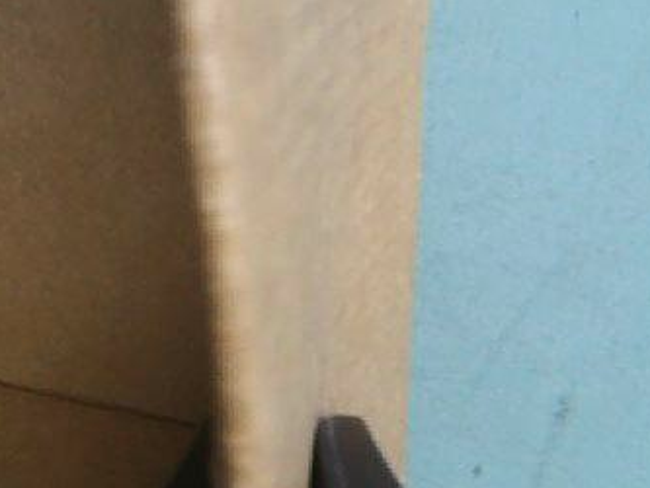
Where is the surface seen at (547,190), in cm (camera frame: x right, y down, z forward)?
(8.3, -2.0, 36.5)

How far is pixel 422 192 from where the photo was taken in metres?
0.36

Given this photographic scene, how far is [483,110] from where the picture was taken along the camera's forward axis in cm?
36.6

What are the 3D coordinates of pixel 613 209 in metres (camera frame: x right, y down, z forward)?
(0.107, -0.013, 0.368)

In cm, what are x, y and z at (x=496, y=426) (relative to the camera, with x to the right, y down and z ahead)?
(6.1, 6.5, 35.1)

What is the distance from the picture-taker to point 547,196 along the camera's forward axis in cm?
36.5

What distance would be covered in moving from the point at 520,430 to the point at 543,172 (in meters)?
0.10

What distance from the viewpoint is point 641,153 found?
372 millimetres

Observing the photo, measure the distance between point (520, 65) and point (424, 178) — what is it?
0.189 feet

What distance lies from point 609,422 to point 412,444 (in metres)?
0.07

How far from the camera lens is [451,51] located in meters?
0.37

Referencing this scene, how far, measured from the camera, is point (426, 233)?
0.36m

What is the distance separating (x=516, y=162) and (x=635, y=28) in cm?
7.2

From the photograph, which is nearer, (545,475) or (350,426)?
(350,426)

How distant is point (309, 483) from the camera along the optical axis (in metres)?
0.10

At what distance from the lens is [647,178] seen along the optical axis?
1.216ft

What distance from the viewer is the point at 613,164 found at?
370 mm

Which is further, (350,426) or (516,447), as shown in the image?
(516,447)

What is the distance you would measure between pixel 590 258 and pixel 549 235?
0.057 feet

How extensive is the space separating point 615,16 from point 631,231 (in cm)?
8.3
